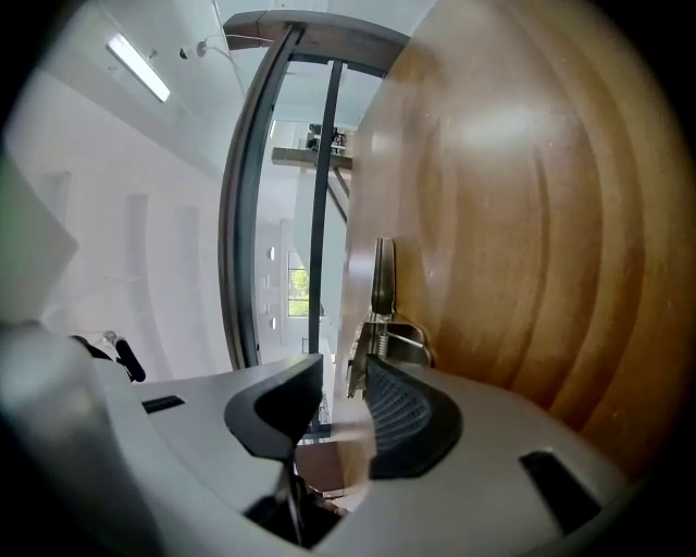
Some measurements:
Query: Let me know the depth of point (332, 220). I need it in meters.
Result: Around 1.94 m.
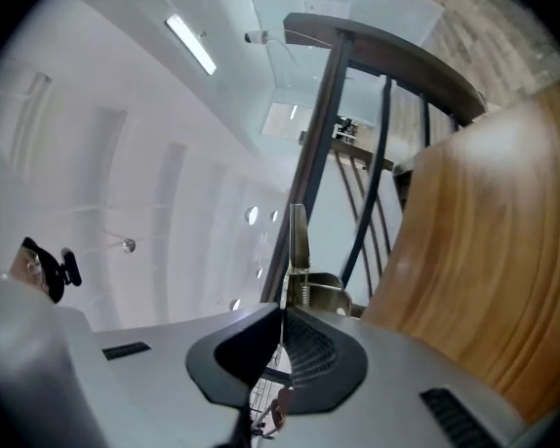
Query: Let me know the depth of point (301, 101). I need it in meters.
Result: Around 2.92 m.
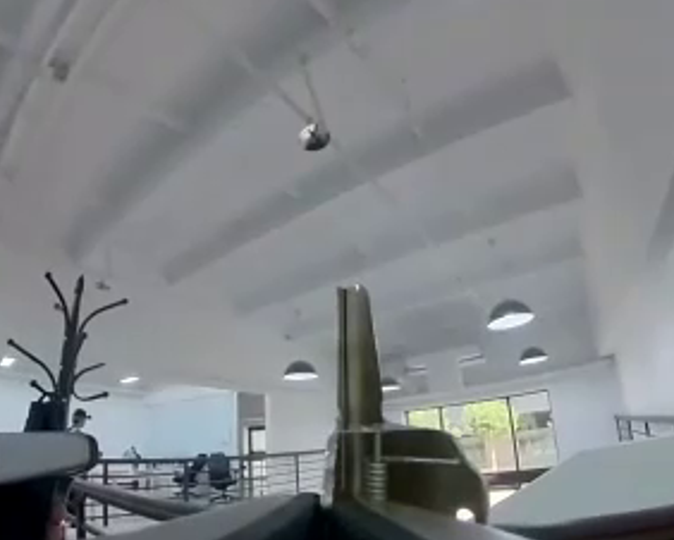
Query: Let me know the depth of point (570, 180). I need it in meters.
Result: Around 3.93 m.
